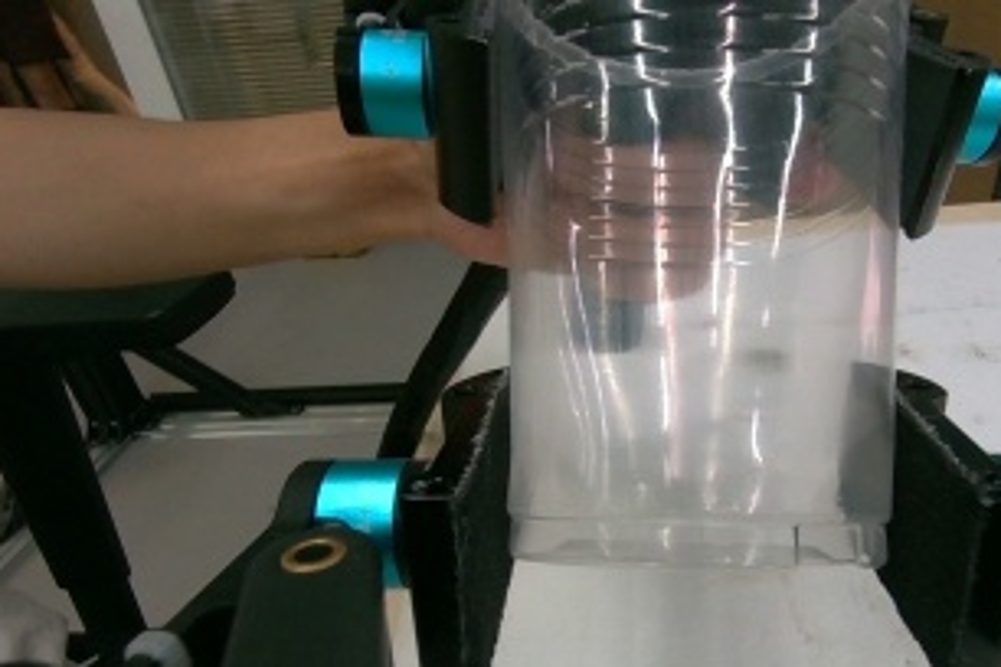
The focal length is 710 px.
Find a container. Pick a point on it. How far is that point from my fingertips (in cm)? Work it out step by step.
Where the fingertips would meet: pixel (666, 446), depth ≈ 11.2 cm
Container: pixel (701, 116), depth ≈ 8.2 cm
Forward = object depth − fingertip depth = 8.2 − 11.2 = -3.0 cm
Right of the fingertips ≈ 0.2 cm
Down from the fingertips ≈ -4.0 cm
Straight-line distance = √(forward² + right² + down²) = √((-3.0)² + 0.2² + (-4.0)²) = 5.0 cm
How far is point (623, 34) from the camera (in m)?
0.08
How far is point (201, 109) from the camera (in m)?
2.31
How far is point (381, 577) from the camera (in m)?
0.07
